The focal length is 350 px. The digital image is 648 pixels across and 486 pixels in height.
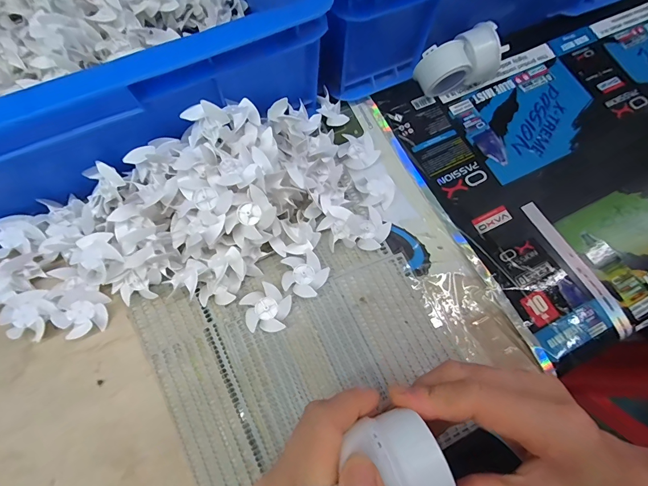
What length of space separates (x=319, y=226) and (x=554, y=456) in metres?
0.22

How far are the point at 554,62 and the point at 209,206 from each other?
16.13 inches

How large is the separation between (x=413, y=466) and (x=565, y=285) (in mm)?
234

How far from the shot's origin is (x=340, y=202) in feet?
1.03

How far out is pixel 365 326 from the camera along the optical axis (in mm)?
290

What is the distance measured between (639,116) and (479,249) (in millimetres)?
255

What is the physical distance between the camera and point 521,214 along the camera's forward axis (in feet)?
1.08

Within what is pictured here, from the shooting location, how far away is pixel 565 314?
0.29m

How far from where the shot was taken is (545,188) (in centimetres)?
33.6

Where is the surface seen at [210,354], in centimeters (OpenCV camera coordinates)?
(-9.1, 8.9, 27.7)

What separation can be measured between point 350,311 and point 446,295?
0.09m

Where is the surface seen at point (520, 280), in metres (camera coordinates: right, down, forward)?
(0.173, 0.033, 0.303)

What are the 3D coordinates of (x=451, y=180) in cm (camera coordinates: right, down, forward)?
(12.6, -6.1, 34.0)

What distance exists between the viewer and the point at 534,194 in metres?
0.33

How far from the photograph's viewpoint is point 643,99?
0.38m

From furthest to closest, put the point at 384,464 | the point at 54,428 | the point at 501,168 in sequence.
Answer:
the point at 501,168 → the point at 54,428 → the point at 384,464

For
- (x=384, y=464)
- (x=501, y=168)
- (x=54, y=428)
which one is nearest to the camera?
(x=384, y=464)

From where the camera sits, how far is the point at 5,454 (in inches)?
9.85

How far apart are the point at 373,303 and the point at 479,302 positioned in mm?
91

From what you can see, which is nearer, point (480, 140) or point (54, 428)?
point (54, 428)

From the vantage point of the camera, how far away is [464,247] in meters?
0.31

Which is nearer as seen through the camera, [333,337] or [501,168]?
[333,337]
